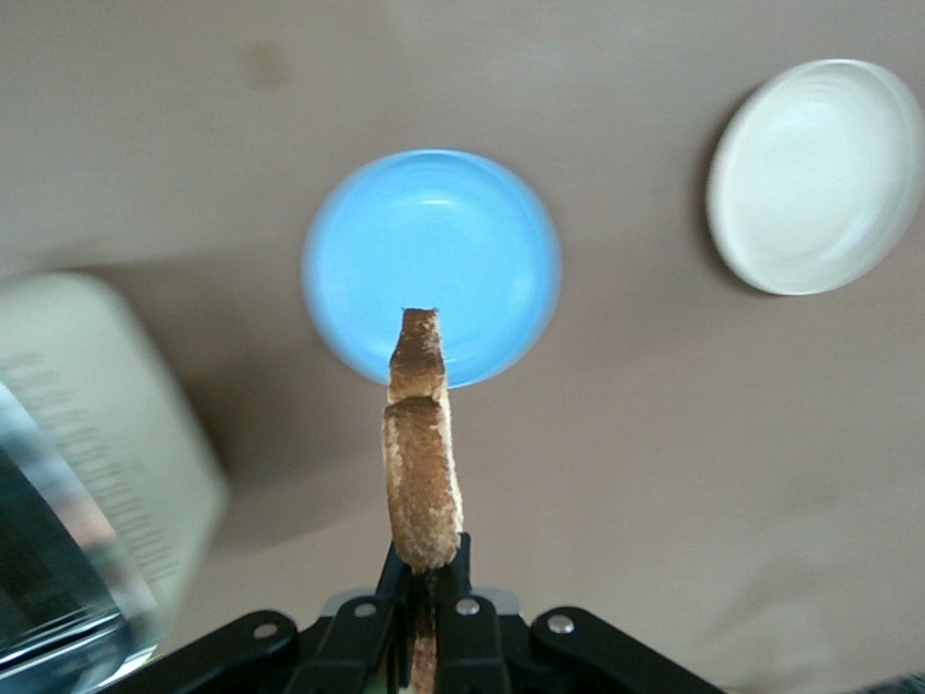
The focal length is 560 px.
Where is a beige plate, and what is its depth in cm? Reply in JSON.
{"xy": [818, 174], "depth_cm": 49.5}
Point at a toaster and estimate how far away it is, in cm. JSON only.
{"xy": [87, 476], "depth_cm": 32.3}
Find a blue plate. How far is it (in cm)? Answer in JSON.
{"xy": [429, 260], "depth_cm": 47.2}
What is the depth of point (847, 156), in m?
0.495
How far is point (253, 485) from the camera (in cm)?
51.7
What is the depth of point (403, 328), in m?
0.180
